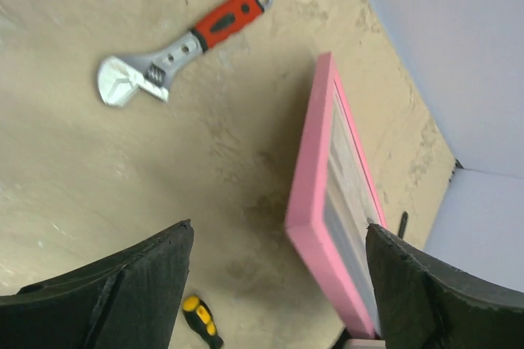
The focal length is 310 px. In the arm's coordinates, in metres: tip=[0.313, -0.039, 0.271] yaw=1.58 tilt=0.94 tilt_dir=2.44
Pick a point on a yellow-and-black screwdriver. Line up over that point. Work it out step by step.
Yellow-and-black screwdriver: pixel (202, 320)
Going straight down, the gripper lands at: (127, 166)
Gap right in the picture ≈ 0.065 m
Gap up in the picture ≈ -0.202 m
Picture right, in the arm's axes = (cos(yaw), sin(yaw)) = (cos(1.58), sin(1.58)) = (-0.009, 1.000)
Picture up, in the arm's axes = (-sin(yaw), cos(yaw)) = (-1.000, -0.009)
Move = gap right × picture right + gap up × picture up = 0.065 × (-0.009, 1.000) + (-0.202) × (-1.000, -0.009) = (0.201, 0.067) m
Goal = tip + move = (0.313, -0.039) + (0.201, 0.067) = (0.514, 0.028) m
Length of the move = √(0.201² + 0.067²) = 0.212 m
Lined up already (within 0.02 m)? 0.212 ≥ 0.02, so no
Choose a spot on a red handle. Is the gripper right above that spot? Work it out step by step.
Red handle: pixel (228, 22)
Going straight down, the gripper lands at: (127, 166)
Gap right in the picture ≈ 0.119 m
Gap up in the picture ≈ 0.166 m
Picture right, in the arm's axes = (cos(yaw), sin(yaw)) = (cos(1.58), sin(1.58)) = (-0.009, 1.000)
Picture up, in the arm's axes = (-sin(yaw), cos(yaw)) = (-1.000, -0.009)
Move = gap right × picture right + gap up × picture up = 0.119 × (-0.009, 1.000) + 0.166 × (-1.000, -0.009) = (-0.167, 0.118) m
Goal = tip + move = (0.313, -0.039) + (-0.167, 0.118) = (0.146, 0.079) m
Length of the move = √((-0.167)² + 0.118²) = 0.204 m
Lined up (within 0.02 m)? 0.204 ≥ 0.02, so no
